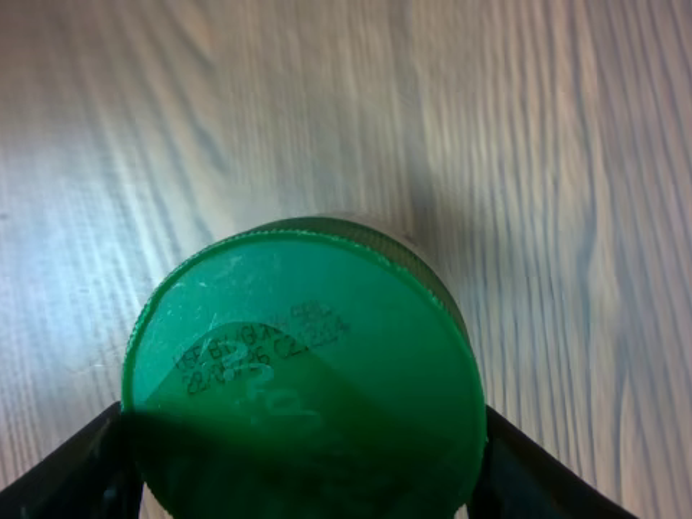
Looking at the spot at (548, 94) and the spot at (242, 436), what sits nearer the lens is the spot at (242, 436).
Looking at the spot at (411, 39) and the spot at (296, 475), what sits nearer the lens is the spot at (296, 475).
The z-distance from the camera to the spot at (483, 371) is 8.4 inches.
